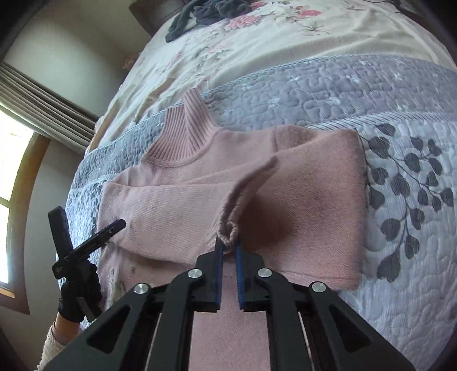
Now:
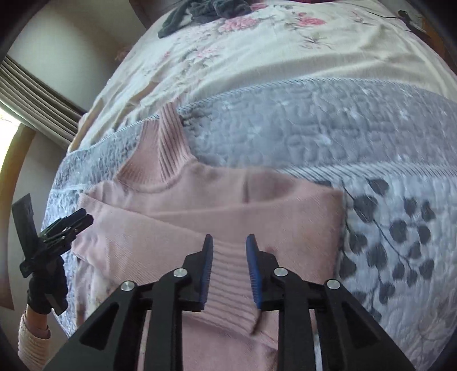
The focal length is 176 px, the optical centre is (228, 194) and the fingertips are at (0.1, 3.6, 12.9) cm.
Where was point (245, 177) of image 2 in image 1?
[272, 133]
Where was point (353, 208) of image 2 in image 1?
[369, 148]
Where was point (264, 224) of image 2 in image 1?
[295, 165]
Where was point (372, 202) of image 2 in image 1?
[384, 142]
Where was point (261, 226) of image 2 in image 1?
[292, 167]
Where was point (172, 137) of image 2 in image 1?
[198, 116]
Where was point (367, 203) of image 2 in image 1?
[380, 143]
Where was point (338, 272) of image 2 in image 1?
[369, 203]
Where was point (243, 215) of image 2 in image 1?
[275, 162]
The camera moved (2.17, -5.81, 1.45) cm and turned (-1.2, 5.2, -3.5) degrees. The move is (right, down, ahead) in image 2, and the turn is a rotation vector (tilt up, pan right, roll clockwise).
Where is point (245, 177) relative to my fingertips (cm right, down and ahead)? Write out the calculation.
In image 1: (272, 133)
Lens distortion: too large to triangulate
Estimated depth ~ 18.9 cm
Right of the camera = (x - centre x) * depth / focal length = (245 - 228) * 18.9 / 176 = 1.8 cm
Down from the camera = (y - centre y) * depth / focal length = (177 - 194) * 18.9 / 176 = -1.8 cm
Offset = (right, down, depth) - fingertips = (1.8, -1.8, 18.9) - (0.1, 3.6, 12.9) = (1.7, -5.4, 6.0) cm
Would closing now pinch that exact spot? no
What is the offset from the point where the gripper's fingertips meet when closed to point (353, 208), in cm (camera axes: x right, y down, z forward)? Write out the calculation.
In image 1: (369, 148)
Lens distortion: too large to triangulate
Estimated depth ~ 13.9 cm
Right of the camera ~ 12.1 cm
Down from the camera ~ 1.4 cm
Offset = (right, down, depth) - fingertips = (12.1, 1.4, 13.9) - (0.1, 3.6, 12.9) = (12.0, -2.2, 1.0) cm
Would closing now pinch that exact spot? no
